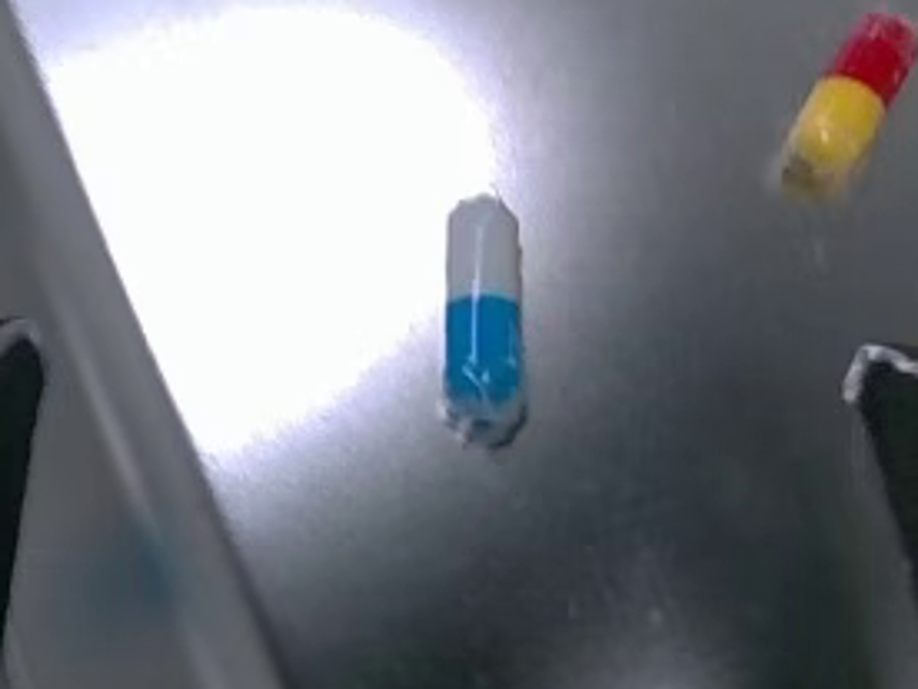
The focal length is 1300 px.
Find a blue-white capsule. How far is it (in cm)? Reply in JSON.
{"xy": [483, 337], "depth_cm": 13.7}
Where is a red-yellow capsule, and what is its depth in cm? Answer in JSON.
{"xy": [846, 104], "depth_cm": 14.4}
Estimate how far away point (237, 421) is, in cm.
13.9
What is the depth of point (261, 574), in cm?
13.2
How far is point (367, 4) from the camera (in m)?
0.156
